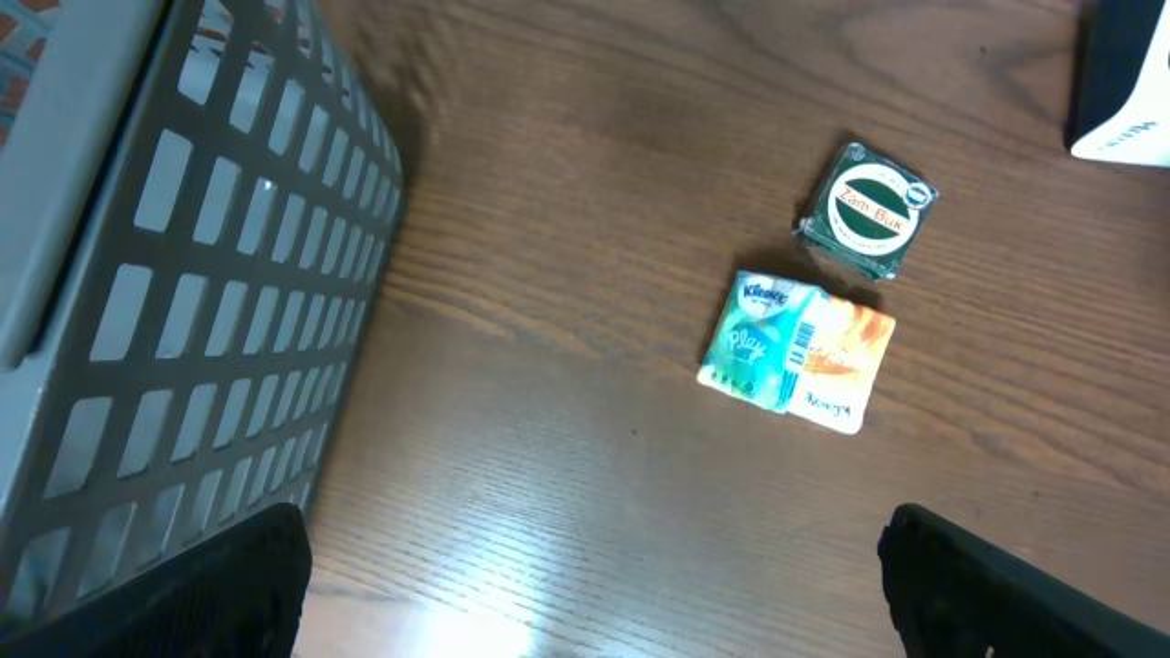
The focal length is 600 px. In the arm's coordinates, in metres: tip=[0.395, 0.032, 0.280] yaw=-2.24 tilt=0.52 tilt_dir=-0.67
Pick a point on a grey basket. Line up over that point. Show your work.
Grey basket: at (202, 273)
Where the gripper would land: (588, 412)
Offset right in the image ≈ -0.122 m
Offset up in the image ≈ 0.057 m
Image right, in the arm's axes = (cos(yaw), sin(yaw)) = (cos(-2.24), sin(-2.24)) = (-0.620, -0.784)
Image up, in the arm's axes = (-sin(yaw), cos(yaw)) = (0.784, -0.620)
Move = offset right × image right + offset up × image up = -0.122 × (-0.620, -0.784) + 0.057 × (0.784, -0.620) = (0.120, 0.060) m
Target = tip + move = (0.395, 0.032) + (0.120, 0.060) = (0.515, 0.092) m
Length of the move = √(0.120² + 0.060²) = 0.134 m
Already lined up (within 0.02 m)? 0.134 ≥ 0.02, so no
